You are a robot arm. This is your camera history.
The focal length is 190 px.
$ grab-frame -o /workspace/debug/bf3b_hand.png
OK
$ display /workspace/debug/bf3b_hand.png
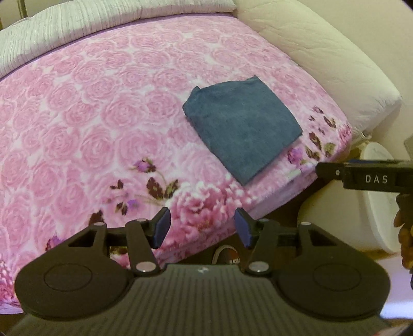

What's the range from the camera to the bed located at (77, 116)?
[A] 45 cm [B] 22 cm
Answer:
[A]
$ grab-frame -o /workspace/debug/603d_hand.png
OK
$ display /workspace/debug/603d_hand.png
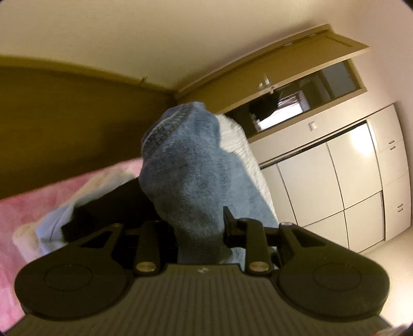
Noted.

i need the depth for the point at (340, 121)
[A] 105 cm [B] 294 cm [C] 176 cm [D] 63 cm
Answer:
[C]
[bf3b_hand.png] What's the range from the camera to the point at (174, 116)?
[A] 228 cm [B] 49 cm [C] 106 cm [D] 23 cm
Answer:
[B]
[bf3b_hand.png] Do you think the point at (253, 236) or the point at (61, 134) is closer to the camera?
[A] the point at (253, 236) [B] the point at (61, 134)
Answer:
[A]
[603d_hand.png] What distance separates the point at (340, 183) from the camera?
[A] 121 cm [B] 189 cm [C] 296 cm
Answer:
[B]
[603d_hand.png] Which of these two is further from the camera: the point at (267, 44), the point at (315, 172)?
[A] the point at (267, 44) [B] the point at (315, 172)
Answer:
[B]
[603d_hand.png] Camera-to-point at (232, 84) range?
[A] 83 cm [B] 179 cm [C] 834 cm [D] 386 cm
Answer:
[B]
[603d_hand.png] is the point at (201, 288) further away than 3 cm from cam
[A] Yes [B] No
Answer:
[A]
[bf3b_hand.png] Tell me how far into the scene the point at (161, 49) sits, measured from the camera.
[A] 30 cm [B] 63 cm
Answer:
[B]
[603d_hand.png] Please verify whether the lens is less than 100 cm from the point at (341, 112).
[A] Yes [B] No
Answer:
[B]
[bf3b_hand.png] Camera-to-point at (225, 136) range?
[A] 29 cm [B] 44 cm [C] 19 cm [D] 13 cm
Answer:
[B]
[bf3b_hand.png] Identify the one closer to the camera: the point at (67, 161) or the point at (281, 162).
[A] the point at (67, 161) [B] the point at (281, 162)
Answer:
[A]
